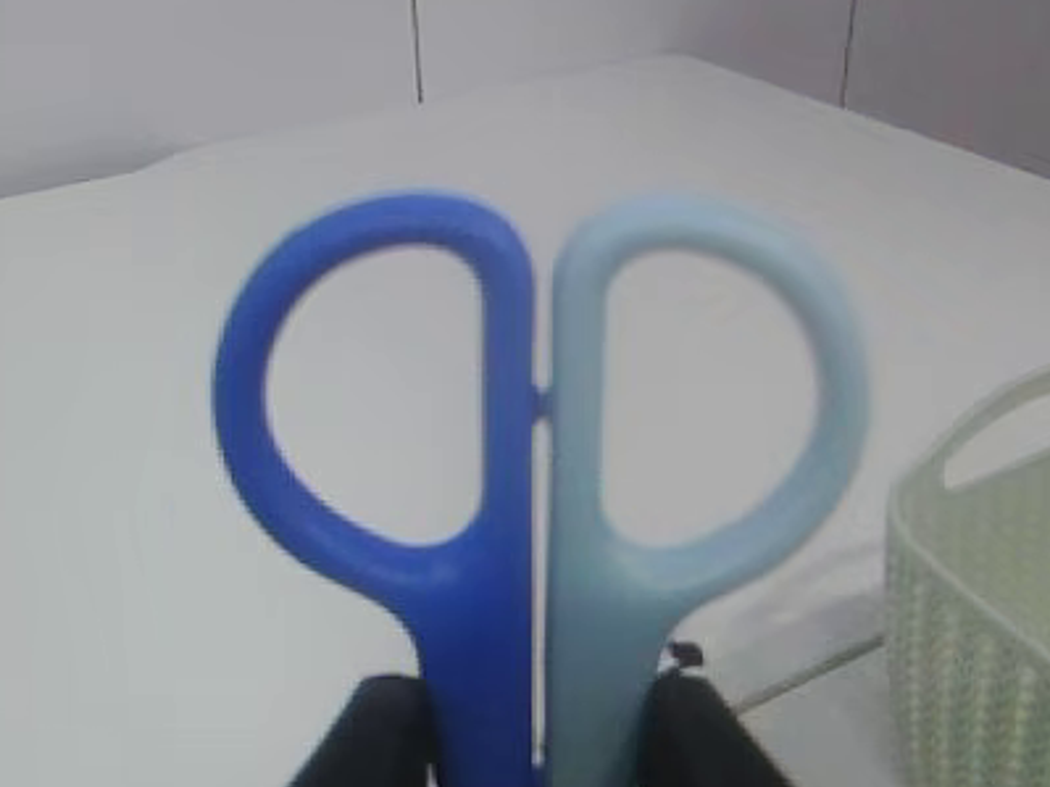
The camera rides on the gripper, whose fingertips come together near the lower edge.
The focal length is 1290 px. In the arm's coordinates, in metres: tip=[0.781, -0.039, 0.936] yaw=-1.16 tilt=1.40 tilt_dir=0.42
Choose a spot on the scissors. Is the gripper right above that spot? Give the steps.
Scissors: at (459, 598)
Going straight down, the gripper lands at: (537, 767)
Offset right in the image ≈ -0.007 m
Offset up in the image ≈ -0.001 m
Image right, in the arm's axes = (cos(yaw), sin(yaw)) = (cos(-1.16), sin(-1.16)) = (0.399, -0.917)
Image up, in the arm's axes = (-sin(yaw), cos(yaw)) = (0.917, 0.399)
Move = offset right * image right + offset up * image up = -0.007 * (0.399, -0.917) + (-0.001) * (0.917, 0.399) = (-0.004, 0.006) m
Goal = tip + move = (0.781, -0.039) + (-0.004, 0.006) = (0.777, -0.033) m
Length of the move = sqrt((-0.004)^2 + 0.006^2) = 0.007 m
Lined up (within 0.02 m)? 0.007 < 0.02, so yes
